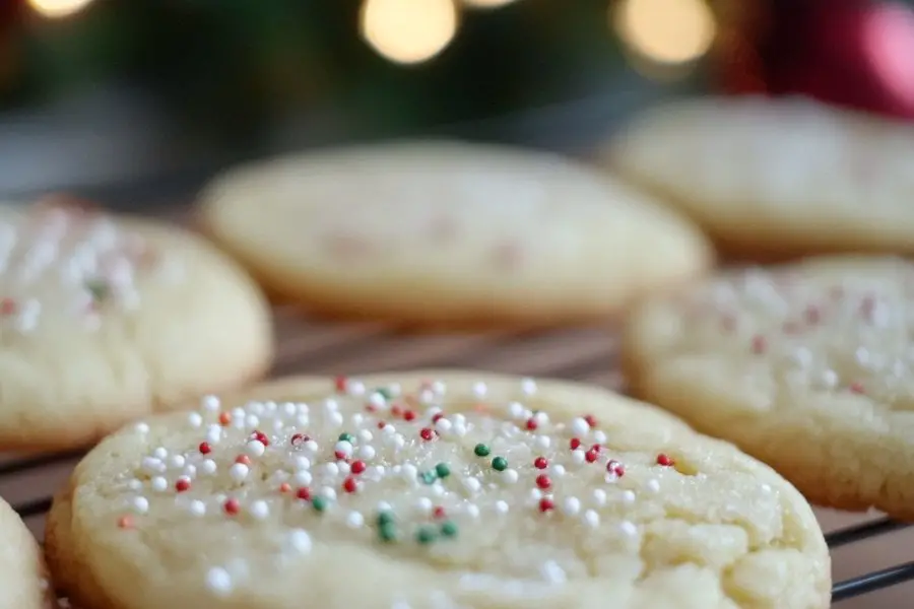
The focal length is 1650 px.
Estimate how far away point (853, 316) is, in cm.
19.4
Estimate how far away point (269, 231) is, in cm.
22.5
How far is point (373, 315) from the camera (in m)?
0.218
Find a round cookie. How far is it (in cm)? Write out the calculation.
Position in the image: (448, 234)
Edges: (204, 218), (708, 251)
Apparent size = sqrt((708 - 204)**2 + (251 - 218)**2) = 505 px
Actual size ~ 6.9 cm
Depth = focal length * actual size / apparent size = 1650 * 6.9 / 505 = 22.5 cm
